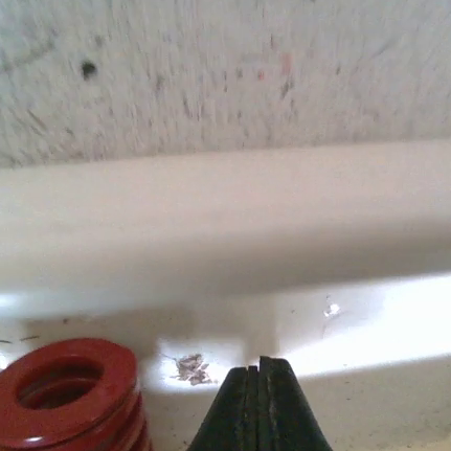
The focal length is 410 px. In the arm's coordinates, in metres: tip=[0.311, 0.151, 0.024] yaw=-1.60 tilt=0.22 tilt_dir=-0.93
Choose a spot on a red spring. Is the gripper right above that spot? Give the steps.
Red spring: at (61, 414)
Going straight down, the gripper lands at: (246, 359)
Gap right in the picture ≈ -0.038 m
Gap up in the picture ≈ 0.008 m, ignoring height (the point only appears below the landing spot because of the viewpoint)
Picture right, in the arm's axes = (cos(yaw), sin(yaw)) = (cos(-1.60), sin(-1.60)) = (-0.029, -1.000)
Picture up, in the arm's axes = (-sin(yaw), cos(yaw)) = (1.000, -0.029)
Move = gap right × picture right + gap up × picture up = -0.038 × (-0.029, -1.000) + 0.008 × (1.000, -0.029) = (0.009, 0.038) m
Target = tip + move = (0.311, 0.151) + (0.009, 0.038) = (0.320, 0.189) m
Length of the move = √(0.009² + 0.038²) = 0.039 m
Lined up (within 0.02 m)? 0.039 ≥ 0.02, so no
